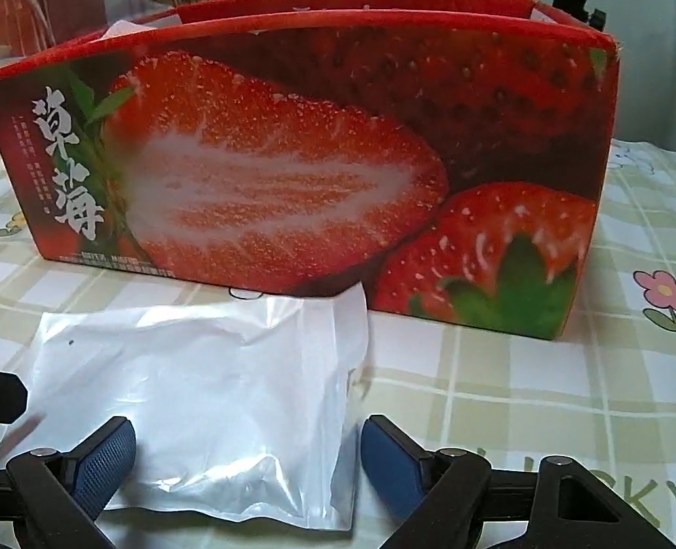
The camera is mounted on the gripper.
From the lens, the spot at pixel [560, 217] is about 17.2 centimetres away.
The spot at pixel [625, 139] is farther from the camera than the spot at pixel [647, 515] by 94.4 centimetres.
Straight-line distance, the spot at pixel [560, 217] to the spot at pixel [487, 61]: 6.3 centimetres.
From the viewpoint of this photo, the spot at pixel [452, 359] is 19.9 centimetres away.
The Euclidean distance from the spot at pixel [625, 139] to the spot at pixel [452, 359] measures 119.0 centimetres.
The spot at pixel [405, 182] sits 18.3 centimetres from the camera.
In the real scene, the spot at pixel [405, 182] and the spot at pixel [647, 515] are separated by 15.1 centimetres, point to point.
